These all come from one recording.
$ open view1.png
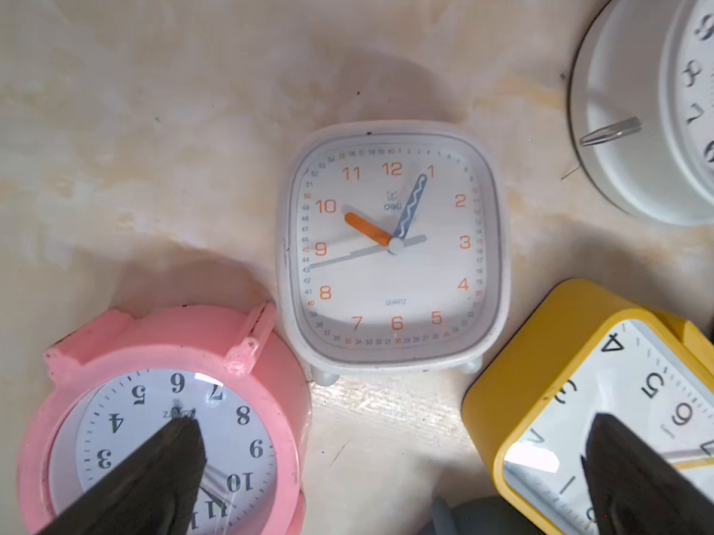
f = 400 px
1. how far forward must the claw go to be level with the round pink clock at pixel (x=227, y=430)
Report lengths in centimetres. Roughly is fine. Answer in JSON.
{"answer_cm": 5}
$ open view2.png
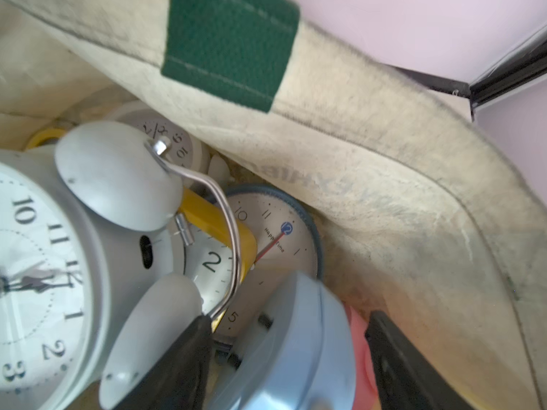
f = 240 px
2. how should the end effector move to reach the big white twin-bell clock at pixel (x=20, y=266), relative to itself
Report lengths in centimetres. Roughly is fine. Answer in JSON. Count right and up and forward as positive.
{"right_cm": -10, "up_cm": 2, "forward_cm": 1}
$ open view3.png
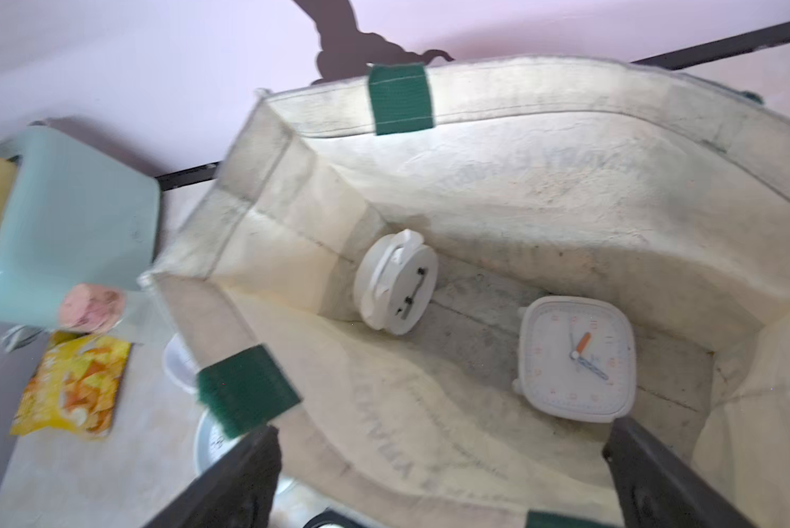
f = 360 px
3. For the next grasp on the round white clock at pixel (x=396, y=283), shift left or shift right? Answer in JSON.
{"answer": "left"}
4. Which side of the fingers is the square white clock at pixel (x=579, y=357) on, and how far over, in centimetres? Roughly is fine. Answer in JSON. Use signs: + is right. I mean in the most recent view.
{"right_cm": 11}
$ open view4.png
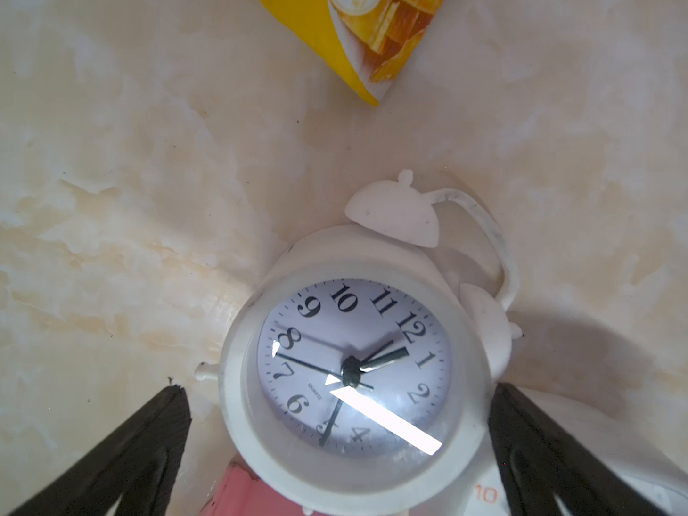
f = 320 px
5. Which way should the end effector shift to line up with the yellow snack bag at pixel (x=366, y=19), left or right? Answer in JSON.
{"answer": "right"}
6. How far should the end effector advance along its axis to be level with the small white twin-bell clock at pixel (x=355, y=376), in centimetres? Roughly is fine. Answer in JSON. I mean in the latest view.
{"answer_cm": 1}
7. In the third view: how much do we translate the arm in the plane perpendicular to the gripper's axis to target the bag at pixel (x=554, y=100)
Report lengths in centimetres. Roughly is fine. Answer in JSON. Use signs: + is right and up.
{"right_cm": 6, "up_cm": 6}
